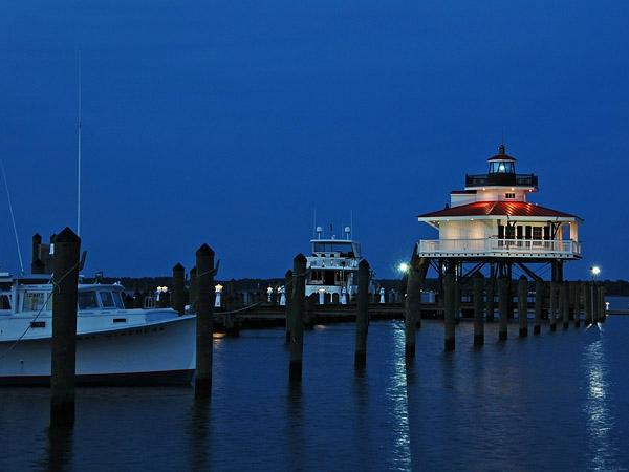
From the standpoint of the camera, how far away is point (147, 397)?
32530mm

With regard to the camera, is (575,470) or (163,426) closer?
(575,470)

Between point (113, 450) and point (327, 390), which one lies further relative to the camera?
point (327, 390)

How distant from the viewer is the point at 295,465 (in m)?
23.9

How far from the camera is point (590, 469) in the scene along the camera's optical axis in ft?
77.5

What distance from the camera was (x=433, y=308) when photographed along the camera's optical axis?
7983cm

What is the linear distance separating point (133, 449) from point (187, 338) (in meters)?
8.87

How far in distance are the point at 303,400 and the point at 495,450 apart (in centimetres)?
853

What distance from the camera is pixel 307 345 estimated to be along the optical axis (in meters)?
55.4

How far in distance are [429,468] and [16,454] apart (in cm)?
809

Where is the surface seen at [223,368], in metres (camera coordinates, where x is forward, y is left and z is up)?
(42.93, 3.13, -4.59)

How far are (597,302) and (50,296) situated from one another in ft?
173

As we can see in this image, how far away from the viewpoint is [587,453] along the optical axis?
25.4 metres

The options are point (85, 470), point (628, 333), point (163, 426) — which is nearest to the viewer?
point (85, 470)

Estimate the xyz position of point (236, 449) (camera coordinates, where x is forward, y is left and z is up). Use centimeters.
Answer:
(2543, 160, -437)

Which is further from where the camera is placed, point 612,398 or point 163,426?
point 612,398

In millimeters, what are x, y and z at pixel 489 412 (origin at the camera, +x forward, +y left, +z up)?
(31627, -4452, -4506)

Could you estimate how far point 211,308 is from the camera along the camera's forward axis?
29.9 m

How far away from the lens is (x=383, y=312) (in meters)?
75.7

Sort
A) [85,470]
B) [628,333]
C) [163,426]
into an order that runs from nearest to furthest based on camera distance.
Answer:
[85,470] → [163,426] → [628,333]

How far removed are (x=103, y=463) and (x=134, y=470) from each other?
923 mm

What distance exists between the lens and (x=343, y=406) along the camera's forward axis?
32121 mm

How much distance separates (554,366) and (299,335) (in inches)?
572
